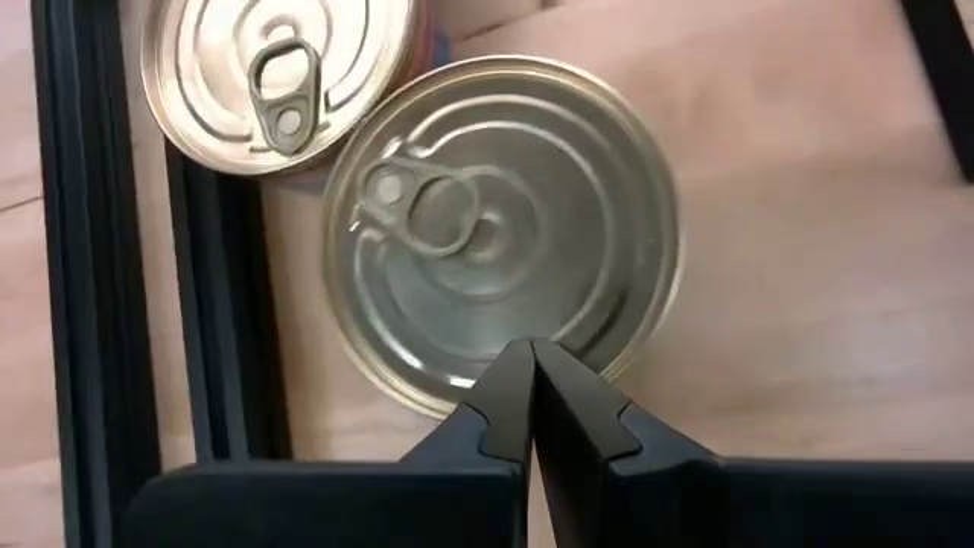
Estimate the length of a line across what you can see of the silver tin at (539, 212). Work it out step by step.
Real size ≈ 9.5 cm
Edge pixels: (325, 276), (668, 175)
Size in the image = √((668 - 325)² + (276 - 175)²) = 358 px
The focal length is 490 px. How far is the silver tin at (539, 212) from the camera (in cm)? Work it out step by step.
Depth = focal length × real size / size in the image = 490 × 9.5 / 358 = 13.0 cm
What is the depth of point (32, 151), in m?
0.208
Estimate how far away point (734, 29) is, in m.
0.146
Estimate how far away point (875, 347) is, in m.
0.130
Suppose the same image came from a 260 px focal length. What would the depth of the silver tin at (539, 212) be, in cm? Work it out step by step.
Depth = focal length × real size / size in the image = 260 × 9.5 / 358 = 6.9 cm
